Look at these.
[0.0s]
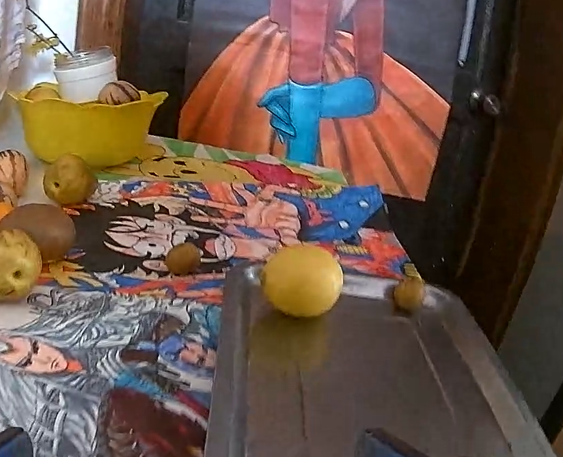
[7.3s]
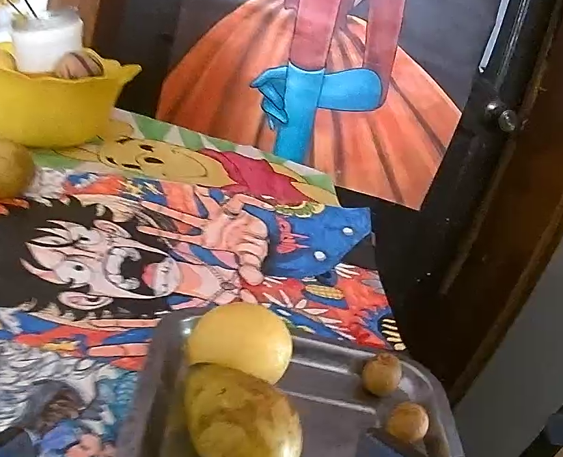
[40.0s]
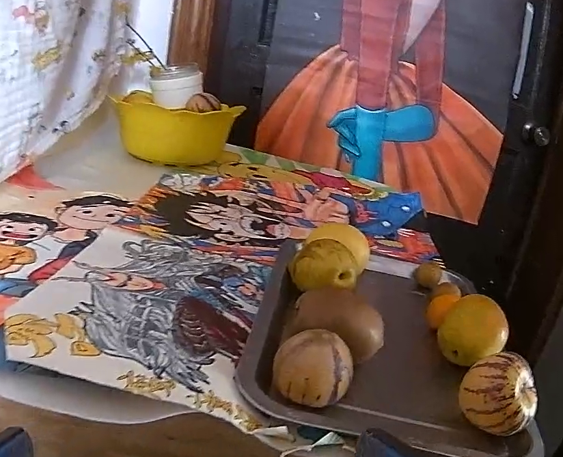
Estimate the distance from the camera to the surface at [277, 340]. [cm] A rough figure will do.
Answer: 35 centimeters, roughly.
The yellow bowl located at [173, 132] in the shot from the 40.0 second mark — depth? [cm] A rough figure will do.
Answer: About 74 centimeters.
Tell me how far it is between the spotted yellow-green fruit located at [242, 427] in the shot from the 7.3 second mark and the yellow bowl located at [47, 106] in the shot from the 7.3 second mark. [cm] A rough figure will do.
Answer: Approximately 42 centimeters.
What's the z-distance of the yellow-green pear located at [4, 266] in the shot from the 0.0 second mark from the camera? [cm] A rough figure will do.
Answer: It's 29 centimeters away.
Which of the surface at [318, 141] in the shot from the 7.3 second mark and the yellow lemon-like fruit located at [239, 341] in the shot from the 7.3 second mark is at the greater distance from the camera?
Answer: Probably the surface at [318, 141] in the shot from the 7.3 second mark.
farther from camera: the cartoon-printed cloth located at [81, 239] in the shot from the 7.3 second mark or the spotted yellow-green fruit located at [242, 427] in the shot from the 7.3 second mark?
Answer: That would be the cartoon-printed cloth.
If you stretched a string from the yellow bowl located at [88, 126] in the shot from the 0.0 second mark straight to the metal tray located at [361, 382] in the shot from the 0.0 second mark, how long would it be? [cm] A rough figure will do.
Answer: That's roughly 46 centimeters.
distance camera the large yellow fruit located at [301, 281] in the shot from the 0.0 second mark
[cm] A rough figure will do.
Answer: Its depth is about 36 centimeters.
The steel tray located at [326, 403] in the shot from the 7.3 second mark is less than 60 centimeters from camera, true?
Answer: yes
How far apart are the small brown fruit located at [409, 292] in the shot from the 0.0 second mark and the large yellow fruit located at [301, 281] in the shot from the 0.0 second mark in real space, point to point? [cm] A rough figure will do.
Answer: roughly 11 centimeters
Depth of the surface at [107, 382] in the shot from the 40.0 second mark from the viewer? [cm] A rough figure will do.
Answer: I'd say 24 centimeters.
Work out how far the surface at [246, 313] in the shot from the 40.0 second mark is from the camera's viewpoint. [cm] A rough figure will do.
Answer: It's 38 centimeters away.
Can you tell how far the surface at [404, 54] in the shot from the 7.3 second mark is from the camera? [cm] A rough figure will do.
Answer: Roughly 95 centimeters.
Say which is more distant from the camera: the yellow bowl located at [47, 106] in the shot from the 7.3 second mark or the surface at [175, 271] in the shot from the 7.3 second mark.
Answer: That's the yellow bowl located at [47, 106] in the shot from the 7.3 second mark.
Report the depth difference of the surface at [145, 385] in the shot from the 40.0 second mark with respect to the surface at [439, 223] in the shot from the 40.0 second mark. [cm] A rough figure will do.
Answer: -100 centimeters.
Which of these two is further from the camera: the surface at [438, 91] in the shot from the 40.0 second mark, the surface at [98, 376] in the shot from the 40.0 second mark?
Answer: The more distant is the surface at [438, 91] in the shot from the 40.0 second mark.
